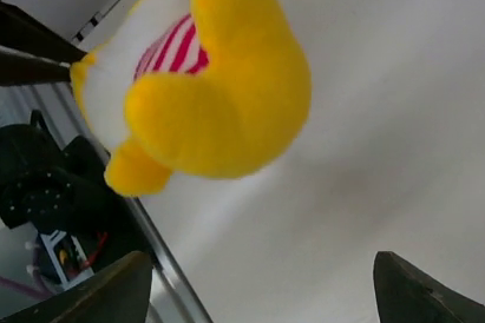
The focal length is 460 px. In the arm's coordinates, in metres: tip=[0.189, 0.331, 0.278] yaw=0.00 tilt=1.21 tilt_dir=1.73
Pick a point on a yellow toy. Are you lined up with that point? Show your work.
Yellow toy: pixel (196, 89)
Going straight down, the gripper lands at: (386, 310)
Error right in the picture ≈ -0.038 m
Error up in the picture ≈ 0.079 m
Picture right, in the arm's axes = (cos(yaw), sin(yaw)) = (cos(0.00), sin(0.00)) = (1.000, 0.000)
Picture up, in the arm's axes = (-sin(yaw), cos(yaw)) = (0.000, 1.000)
Move = error right × picture right + error up × picture up = -0.038 × (1.000, 0.000) + 0.079 × (0.000, 1.000) = (-0.038, 0.079) m
Goal = tip + move = (0.189, 0.331) + (-0.038, 0.079) = (0.151, 0.410) m
Length of the move = √((-0.038)² + 0.079²) = 0.088 m
Lined up (within 0.02 m)? 0.088 ≥ 0.02, so no
